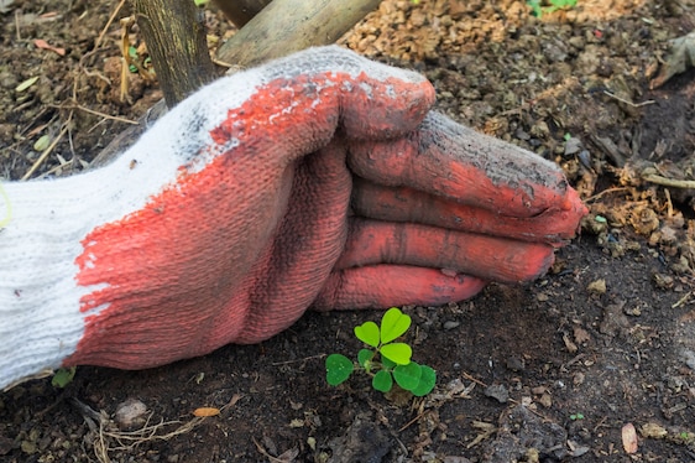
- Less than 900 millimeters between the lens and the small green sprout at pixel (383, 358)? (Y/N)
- Y
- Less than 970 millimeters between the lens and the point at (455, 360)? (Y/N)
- Y
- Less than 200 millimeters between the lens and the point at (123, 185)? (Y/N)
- N
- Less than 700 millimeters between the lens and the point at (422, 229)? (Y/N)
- Y
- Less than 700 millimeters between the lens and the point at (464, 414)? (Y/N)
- Y
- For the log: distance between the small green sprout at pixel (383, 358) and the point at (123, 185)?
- Approx. 11.3 centimeters
